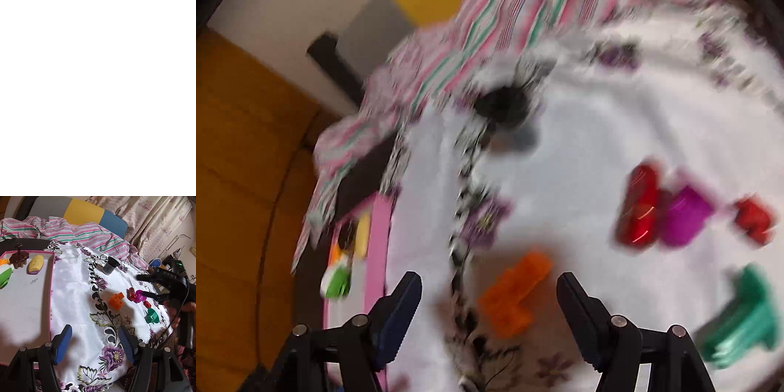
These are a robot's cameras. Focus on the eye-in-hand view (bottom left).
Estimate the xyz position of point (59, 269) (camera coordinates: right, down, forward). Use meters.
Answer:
(-0.114, -0.075, 0.257)

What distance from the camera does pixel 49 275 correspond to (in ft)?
0.704

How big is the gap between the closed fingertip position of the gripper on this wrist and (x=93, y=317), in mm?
85

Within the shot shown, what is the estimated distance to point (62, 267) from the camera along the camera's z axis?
0.878 feet

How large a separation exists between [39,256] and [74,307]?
180 millimetres

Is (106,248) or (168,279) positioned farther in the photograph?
(106,248)

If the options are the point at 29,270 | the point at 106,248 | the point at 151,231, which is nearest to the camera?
the point at 29,270

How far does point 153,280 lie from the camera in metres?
0.171

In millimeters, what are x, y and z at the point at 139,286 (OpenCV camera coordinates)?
(239, -46, 500)

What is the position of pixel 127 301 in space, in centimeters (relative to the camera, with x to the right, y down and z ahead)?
(11.1, 2.6, 33.1)

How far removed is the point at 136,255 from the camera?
74.4 cm

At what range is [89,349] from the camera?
15.7cm

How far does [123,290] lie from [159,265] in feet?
7.281

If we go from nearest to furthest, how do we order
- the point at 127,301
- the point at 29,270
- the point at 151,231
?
the point at 29,270 → the point at 127,301 → the point at 151,231

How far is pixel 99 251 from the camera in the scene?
486 mm

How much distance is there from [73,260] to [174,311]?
34.9cm

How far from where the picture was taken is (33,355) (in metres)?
0.054

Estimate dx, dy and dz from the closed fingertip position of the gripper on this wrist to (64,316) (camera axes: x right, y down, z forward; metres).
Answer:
(-0.064, 0.000, 0.049)

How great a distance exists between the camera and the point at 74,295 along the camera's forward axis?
0.738ft

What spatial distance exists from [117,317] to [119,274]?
269 mm

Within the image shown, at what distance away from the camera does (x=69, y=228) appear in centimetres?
54.9

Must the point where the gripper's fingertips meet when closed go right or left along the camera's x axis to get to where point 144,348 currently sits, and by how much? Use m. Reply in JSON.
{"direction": "right", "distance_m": 0.048}

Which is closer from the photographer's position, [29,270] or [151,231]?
[29,270]

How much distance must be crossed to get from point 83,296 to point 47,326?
122 mm

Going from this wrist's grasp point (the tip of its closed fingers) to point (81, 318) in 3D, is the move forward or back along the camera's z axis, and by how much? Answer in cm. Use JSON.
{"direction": "forward", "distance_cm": 6.7}

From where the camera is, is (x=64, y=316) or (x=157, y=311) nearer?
(x=64, y=316)

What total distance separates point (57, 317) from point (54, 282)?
0.100 meters
